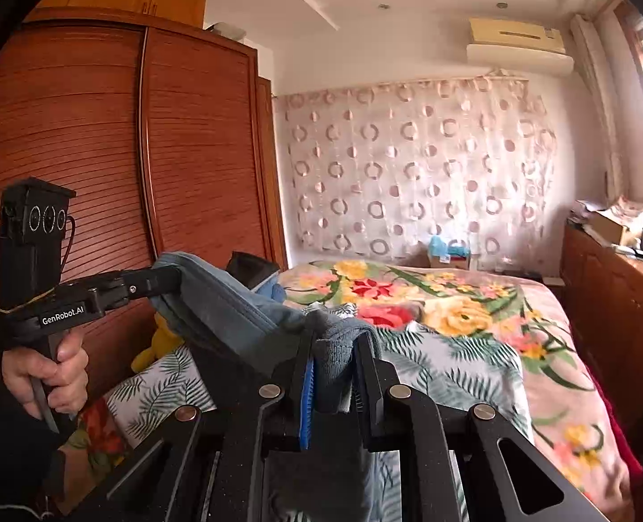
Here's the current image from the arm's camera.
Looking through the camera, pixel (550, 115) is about 1.4 m away.
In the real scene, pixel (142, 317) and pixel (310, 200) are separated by 1.9 m, point to point.
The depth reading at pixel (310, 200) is 2.5 m.
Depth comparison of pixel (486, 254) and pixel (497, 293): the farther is pixel (486, 254).
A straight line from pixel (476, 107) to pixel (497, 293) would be 1.4 m long.
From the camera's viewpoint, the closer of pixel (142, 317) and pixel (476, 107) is pixel (142, 317).
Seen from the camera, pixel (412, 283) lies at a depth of 1.4 m.
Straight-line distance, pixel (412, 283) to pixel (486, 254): 1.0 m.
